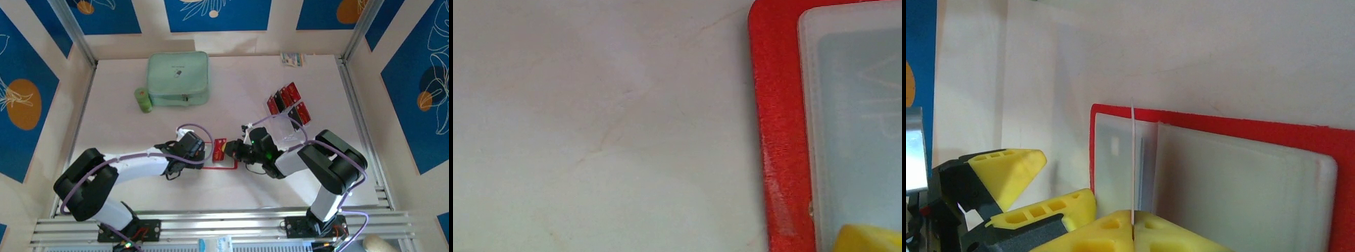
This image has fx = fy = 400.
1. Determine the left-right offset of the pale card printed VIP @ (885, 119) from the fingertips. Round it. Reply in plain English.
6 centimetres to the right, roughly.
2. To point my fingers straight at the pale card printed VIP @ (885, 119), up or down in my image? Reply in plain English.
I'd say up.
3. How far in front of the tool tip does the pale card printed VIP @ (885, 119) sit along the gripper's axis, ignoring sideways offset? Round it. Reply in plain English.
Still 2 centimetres.
